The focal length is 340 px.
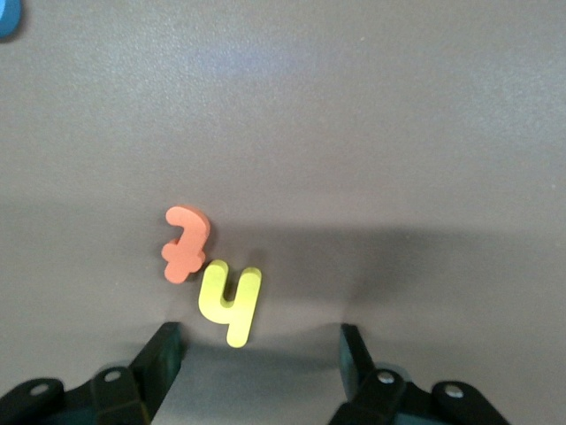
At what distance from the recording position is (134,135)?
136 mm

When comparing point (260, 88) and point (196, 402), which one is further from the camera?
point (196, 402)

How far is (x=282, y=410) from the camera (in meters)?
0.16

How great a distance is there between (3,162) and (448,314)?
19.8 centimetres

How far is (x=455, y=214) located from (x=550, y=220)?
42 mm

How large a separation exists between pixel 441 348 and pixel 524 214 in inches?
2.70

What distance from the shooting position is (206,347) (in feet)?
0.49

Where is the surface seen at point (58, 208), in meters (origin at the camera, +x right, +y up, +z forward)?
(-0.094, 0.002, 0.140)

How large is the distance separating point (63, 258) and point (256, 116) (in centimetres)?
10.1

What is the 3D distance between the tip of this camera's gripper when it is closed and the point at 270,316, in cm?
2.2

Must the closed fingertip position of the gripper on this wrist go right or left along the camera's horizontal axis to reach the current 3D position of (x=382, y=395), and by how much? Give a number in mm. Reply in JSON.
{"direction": "right", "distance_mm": 40}

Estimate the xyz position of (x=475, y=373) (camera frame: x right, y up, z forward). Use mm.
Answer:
(87, -73, 155)

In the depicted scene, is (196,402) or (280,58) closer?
(280,58)

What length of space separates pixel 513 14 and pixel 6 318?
24.3 cm

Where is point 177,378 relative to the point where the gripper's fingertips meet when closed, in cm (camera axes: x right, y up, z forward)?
(-3.8, -1.4, -1.1)

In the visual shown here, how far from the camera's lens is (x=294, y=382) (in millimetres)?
154

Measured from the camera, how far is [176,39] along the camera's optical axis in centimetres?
13.1

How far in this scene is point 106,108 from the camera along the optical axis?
0.442 feet

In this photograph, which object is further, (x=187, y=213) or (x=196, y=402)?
(x=196, y=402)

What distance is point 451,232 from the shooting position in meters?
0.14

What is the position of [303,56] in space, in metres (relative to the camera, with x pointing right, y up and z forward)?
(0.007, 0.062, 0.133)

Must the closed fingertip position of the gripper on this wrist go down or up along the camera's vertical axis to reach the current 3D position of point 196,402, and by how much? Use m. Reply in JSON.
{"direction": "down", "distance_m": 0.026}

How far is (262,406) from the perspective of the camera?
156 mm

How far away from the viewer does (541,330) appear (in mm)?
152

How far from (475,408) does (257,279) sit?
8.3 centimetres
